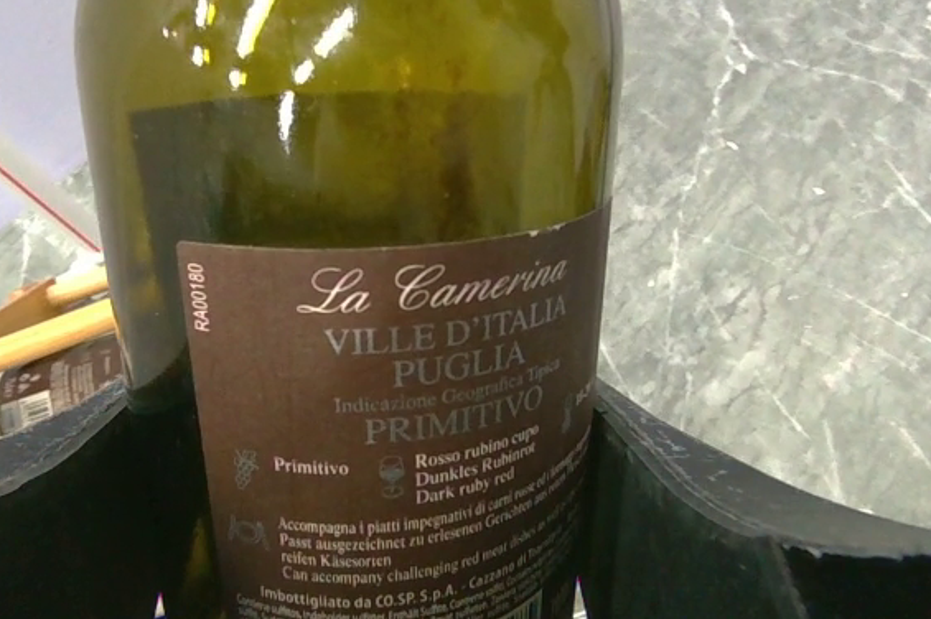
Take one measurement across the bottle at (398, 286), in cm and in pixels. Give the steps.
Physical size: about 6.4 cm
Edges: (111, 286), (602, 286)
Size in the image = 602 - 111 = 491 px
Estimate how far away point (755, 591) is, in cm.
6.4
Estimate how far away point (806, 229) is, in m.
0.475
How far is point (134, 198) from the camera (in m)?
0.084
